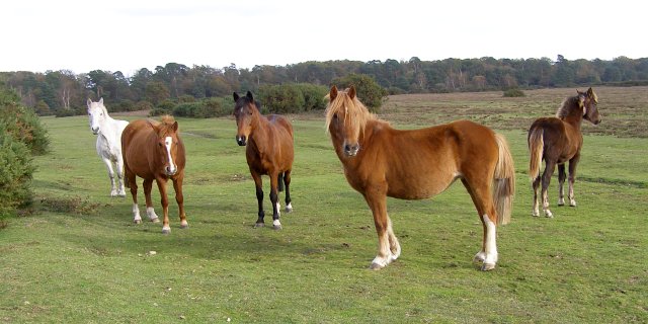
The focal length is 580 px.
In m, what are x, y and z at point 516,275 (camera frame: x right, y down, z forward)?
(2.28, 1.35, 6.87)

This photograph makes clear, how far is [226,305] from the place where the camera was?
5.77 m

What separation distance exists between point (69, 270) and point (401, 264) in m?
4.01

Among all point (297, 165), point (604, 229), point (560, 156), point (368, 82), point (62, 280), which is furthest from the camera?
point (368, 82)

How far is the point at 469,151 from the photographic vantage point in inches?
282

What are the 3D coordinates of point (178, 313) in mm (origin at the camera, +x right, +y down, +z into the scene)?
(-1380, 1437, 5508)

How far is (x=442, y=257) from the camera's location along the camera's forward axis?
780 centimetres

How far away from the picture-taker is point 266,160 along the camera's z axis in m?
10.1

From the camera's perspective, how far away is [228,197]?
43.2ft

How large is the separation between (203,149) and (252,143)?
15999mm

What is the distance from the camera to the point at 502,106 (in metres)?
46.6

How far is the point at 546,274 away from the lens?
6.87 m

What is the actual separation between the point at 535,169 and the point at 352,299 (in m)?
6.00

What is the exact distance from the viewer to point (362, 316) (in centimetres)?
549

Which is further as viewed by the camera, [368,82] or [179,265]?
[368,82]

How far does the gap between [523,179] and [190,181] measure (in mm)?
9116

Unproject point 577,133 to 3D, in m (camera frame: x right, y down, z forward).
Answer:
(5.16, -0.59, 11.80)

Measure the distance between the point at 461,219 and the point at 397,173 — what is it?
11.6 ft

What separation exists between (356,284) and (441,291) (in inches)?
37.1

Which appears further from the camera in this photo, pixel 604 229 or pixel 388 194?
pixel 604 229

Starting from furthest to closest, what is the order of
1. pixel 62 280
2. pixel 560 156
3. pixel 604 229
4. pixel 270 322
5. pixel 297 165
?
1. pixel 297 165
2. pixel 560 156
3. pixel 604 229
4. pixel 62 280
5. pixel 270 322

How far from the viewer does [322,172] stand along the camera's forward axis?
18219 millimetres

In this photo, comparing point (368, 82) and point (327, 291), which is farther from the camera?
point (368, 82)
